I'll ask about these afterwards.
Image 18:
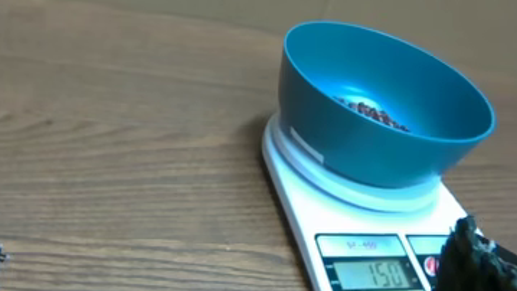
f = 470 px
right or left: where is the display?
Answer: right
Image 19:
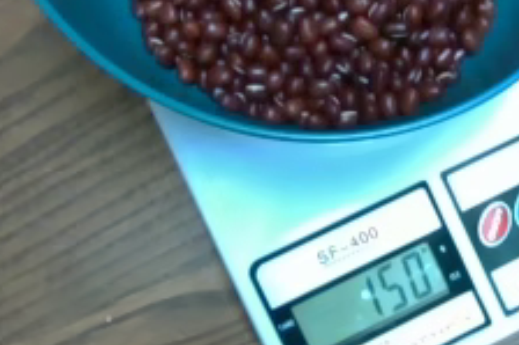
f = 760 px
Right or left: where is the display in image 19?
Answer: right
